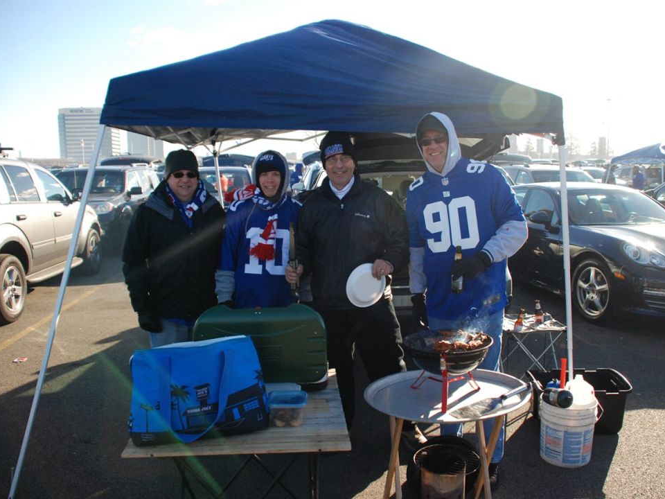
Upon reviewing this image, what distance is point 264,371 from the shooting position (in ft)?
9.58

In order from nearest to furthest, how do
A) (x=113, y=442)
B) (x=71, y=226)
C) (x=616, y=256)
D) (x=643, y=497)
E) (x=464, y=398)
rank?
(x=464, y=398)
(x=643, y=497)
(x=113, y=442)
(x=616, y=256)
(x=71, y=226)

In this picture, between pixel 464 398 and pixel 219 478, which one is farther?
pixel 219 478

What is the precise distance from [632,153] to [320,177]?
17.6m

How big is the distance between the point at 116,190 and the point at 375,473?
10.5 metres

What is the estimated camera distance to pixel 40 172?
27.0ft

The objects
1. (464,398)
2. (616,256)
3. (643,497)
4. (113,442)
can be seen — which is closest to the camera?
(464,398)

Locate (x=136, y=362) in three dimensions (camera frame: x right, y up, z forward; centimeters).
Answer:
(-88, -50, 238)

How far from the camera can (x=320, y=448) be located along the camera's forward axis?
7.58ft

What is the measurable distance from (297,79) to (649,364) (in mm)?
4354

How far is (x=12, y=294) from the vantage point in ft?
22.6

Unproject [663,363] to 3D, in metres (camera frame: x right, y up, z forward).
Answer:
(3.25, -1.12, 5.13)

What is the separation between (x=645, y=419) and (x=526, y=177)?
1023 centimetres

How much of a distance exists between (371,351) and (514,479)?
1.20 m

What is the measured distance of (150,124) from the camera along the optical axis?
10.4ft

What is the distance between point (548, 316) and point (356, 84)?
111 inches

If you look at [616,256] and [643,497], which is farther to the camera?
[616,256]

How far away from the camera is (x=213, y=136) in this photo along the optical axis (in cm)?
616

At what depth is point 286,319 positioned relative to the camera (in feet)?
9.50

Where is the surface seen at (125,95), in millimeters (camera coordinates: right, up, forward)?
(-1240, 925, 3188)

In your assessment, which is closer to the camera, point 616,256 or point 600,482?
point 600,482

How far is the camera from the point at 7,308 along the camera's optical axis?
678 cm

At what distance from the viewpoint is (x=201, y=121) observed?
10.5ft
